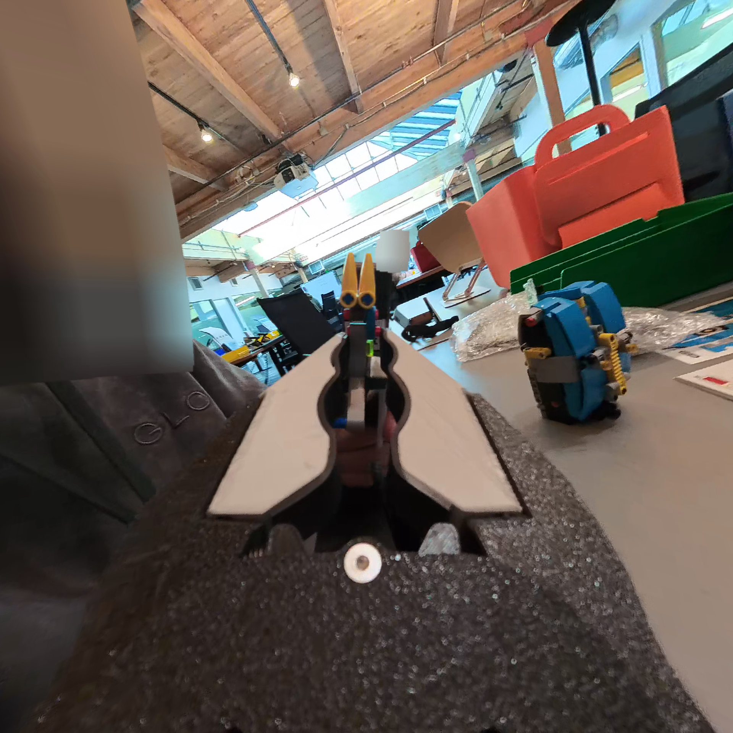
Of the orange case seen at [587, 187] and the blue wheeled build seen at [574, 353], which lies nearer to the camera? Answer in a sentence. Comparing the orange case seen at [587, 187] with the blue wheeled build seen at [574, 353], the nearer to the camera is the blue wheeled build.
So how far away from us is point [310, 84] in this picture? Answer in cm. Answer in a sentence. From the viewpoint of this photo, point [310, 84] is 390.5 centimeters away.
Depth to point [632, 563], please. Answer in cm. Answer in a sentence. The range from the camera to point [632, 563] is 16.6 centimeters.
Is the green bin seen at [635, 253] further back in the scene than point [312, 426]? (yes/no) yes
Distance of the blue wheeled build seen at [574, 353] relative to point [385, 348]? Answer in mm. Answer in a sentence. The actual distance between point [385, 348] and the blue wheeled build seen at [574, 353] is close to 197 millimeters.
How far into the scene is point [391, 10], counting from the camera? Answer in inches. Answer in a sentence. Relative to the camera, point [391, 10] sits at a depth of 132.2 inches.
